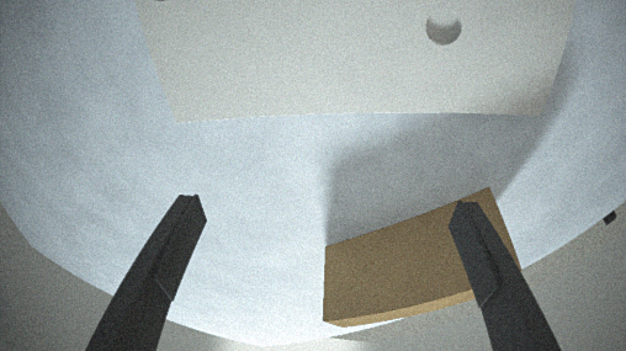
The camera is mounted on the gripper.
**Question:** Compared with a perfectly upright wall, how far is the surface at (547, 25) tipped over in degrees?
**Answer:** 90

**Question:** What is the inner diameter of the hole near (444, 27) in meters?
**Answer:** 0.017

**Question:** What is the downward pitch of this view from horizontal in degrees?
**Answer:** 44

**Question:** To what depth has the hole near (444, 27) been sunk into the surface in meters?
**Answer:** 0.005

